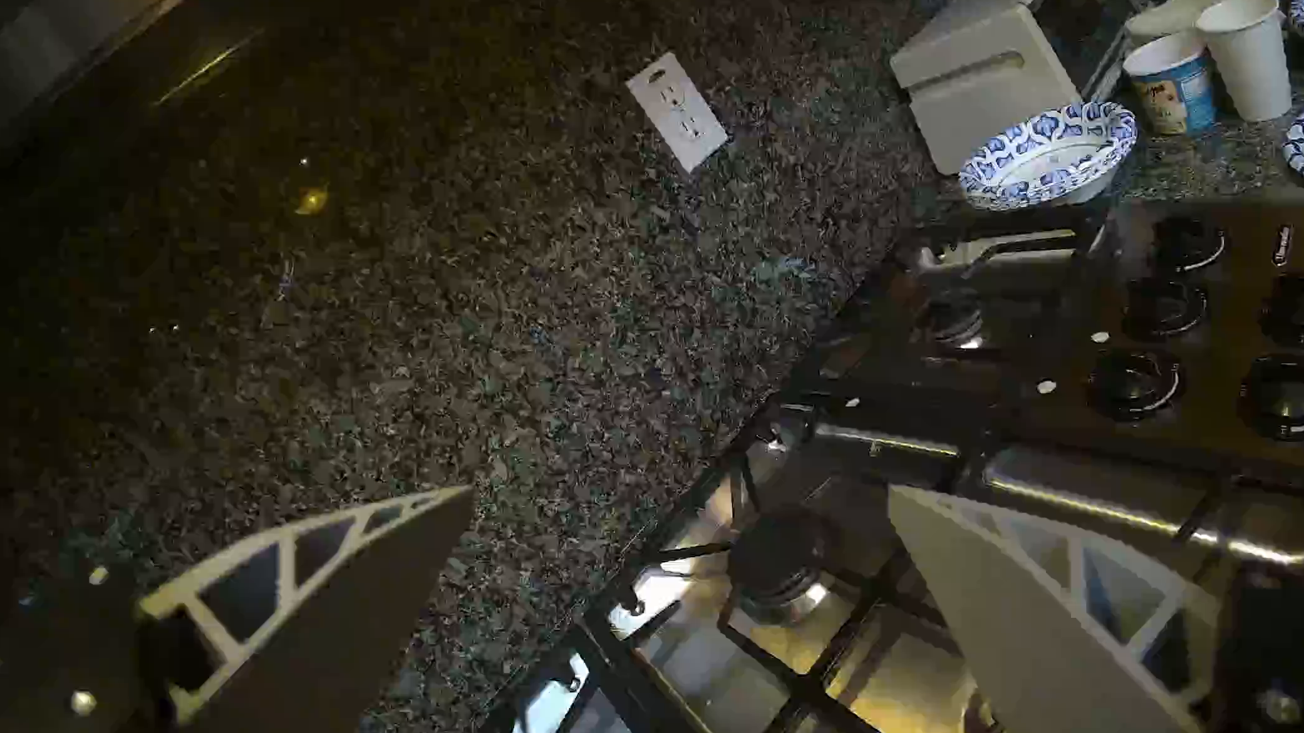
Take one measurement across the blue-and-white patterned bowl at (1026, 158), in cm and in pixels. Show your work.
True size ≈ 17.8 cm
Edge pixels: (960, 169), (1132, 145)
Apparent size = √((1132 - 960)² + (169 - 145)²) = 174 px
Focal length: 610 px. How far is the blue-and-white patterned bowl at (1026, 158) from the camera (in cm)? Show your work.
Distance from the camera = focal length · true size / apparent size = 610 · 17.8 / 174 = 62.4 cm
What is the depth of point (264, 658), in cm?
6.1
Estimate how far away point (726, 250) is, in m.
0.670
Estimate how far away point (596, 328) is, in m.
0.596
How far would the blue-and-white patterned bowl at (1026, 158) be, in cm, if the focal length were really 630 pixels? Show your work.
Distance from the camera = focal length · true size / apparent size = 630 · 17.8 / 174 = 64.4 cm
